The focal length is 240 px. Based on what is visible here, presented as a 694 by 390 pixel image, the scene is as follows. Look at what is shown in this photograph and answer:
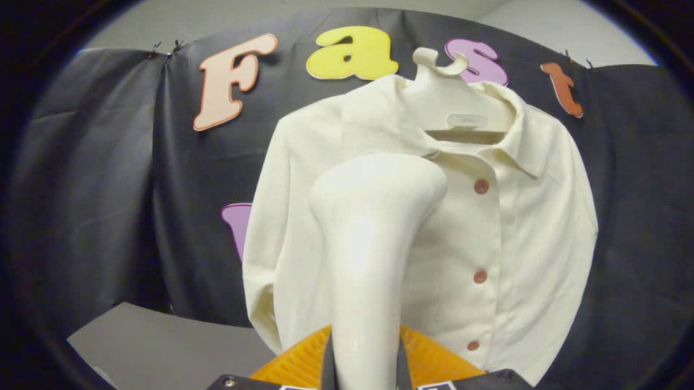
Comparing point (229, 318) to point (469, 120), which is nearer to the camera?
point (469, 120)

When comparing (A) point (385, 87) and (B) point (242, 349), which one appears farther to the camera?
(B) point (242, 349)

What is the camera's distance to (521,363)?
7.14 inches

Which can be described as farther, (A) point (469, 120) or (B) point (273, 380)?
(A) point (469, 120)

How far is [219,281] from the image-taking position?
0.588m

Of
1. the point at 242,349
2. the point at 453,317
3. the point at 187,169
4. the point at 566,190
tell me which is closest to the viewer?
the point at 453,317

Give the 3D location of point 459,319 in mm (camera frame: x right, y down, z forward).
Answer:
(105, 132, 180)

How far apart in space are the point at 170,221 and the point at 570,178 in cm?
86.4

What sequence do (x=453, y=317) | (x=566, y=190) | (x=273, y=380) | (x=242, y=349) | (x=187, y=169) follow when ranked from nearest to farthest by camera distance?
(x=273, y=380) → (x=453, y=317) → (x=566, y=190) → (x=242, y=349) → (x=187, y=169)

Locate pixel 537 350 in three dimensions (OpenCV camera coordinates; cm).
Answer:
(26.4, 23.9, 18.2)

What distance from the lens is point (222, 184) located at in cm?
57.4

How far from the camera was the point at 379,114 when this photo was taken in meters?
0.208

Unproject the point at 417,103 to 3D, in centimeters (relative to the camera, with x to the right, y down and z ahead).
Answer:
(6.7, -10.7, 21.6)

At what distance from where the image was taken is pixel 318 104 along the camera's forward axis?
243 mm

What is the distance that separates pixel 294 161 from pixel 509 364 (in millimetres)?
395

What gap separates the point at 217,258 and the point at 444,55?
2.972 feet

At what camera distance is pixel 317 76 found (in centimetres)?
54.4

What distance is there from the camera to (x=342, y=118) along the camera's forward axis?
220 millimetres

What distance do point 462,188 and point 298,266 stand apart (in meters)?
0.169

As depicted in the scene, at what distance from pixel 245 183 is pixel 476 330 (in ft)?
1.908

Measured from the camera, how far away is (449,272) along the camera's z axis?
0.624ft

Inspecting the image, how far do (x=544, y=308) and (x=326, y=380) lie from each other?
29.2 centimetres

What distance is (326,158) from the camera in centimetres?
22.0
